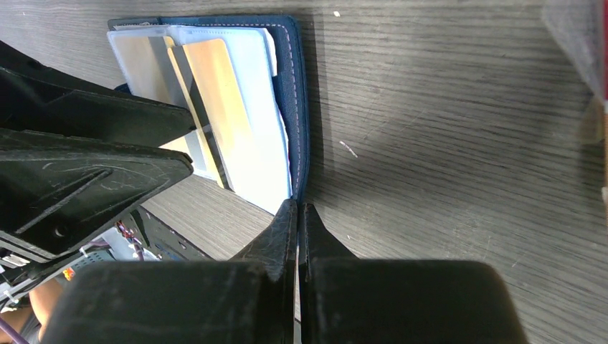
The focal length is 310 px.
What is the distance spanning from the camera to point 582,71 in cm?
7.2

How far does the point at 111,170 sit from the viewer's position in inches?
5.68

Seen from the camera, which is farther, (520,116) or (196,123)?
(196,123)

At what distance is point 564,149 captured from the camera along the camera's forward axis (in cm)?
8.2

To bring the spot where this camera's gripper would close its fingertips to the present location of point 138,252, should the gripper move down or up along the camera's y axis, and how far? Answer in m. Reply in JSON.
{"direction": "down", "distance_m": 0.120}

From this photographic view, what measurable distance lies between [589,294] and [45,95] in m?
0.24

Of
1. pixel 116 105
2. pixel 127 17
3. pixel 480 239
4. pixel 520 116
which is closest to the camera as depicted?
pixel 520 116

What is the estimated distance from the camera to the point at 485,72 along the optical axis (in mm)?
84

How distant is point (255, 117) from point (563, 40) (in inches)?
4.31

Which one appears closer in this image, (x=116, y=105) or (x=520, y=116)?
(x=520, y=116)

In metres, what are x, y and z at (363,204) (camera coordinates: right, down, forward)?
(0.026, 0.014, 0.140)

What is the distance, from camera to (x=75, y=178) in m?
0.14

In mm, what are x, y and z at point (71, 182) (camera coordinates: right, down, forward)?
(-110, 4, 143)

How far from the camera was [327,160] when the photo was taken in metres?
0.14

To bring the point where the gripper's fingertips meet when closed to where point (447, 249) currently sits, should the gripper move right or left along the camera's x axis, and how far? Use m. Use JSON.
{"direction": "right", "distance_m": 0.059}

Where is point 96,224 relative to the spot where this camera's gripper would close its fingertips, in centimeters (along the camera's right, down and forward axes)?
(-10.4, 1.0, 0.8)

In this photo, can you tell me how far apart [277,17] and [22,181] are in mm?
133

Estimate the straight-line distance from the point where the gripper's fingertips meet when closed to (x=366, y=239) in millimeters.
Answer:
36

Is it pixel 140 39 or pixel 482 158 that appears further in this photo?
pixel 140 39

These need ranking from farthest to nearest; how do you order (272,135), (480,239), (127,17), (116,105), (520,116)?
1. (127,17)
2. (116,105)
3. (272,135)
4. (480,239)
5. (520,116)

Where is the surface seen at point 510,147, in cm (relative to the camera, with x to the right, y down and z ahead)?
(6.0, -0.7, 9.0)

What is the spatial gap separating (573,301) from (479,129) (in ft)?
0.22

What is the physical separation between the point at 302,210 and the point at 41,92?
14.4cm

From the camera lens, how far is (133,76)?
203mm

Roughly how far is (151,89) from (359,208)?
15.0cm

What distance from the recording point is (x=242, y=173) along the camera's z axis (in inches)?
6.91

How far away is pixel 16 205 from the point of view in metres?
0.14
